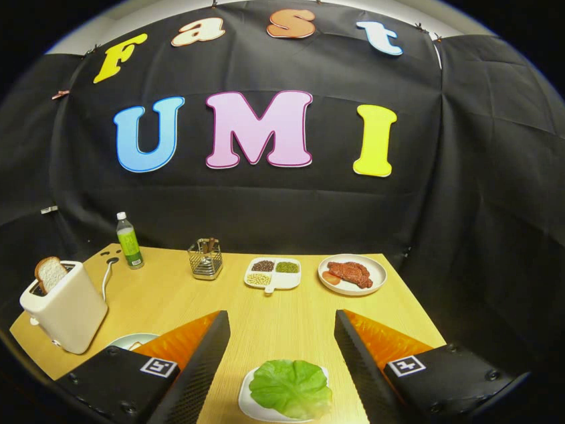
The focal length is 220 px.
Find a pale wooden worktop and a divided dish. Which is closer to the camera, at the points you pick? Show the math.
Pale wooden worktop: at (260, 324), depth ≈ 43.6 cm
Divided dish: at (273, 274), depth ≈ 61.0 cm
Comparison: 43.6 < 61.0
Closer: pale wooden worktop
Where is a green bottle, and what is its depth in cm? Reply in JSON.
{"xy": [129, 242], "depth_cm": 58.5}
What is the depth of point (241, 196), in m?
0.749
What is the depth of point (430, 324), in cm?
38.3
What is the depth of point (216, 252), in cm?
65.2
